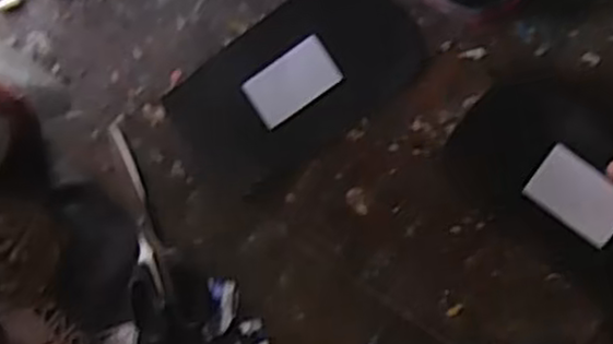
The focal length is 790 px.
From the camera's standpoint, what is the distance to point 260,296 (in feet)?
2.38

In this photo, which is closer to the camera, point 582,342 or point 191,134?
point 582,342

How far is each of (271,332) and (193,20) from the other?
11.60 inches

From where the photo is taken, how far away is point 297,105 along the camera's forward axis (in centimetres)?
72.4

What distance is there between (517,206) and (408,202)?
9.5cm

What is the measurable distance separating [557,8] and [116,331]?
19.38 inches

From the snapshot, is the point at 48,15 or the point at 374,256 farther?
the point at 48,15

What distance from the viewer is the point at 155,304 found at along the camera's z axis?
0.74 m

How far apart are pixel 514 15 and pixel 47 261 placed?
47.9cm

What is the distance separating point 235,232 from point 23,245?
198 millimetres

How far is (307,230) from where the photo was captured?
2.368ft

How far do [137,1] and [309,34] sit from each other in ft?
0.56

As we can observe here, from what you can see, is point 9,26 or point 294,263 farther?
point 9,26

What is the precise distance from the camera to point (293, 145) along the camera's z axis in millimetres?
725

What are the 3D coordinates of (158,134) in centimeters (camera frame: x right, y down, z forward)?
(-13.7, -3.6, 75.7)

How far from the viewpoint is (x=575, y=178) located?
654 millimetres

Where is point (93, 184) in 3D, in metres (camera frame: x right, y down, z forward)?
(-0.197, 0.010, 0.765)

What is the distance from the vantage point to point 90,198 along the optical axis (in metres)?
0.76

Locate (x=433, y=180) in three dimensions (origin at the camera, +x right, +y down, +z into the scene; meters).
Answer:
(0.112, 0.008, 0.692)

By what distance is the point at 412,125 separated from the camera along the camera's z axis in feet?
2.27

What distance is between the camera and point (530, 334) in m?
0.67
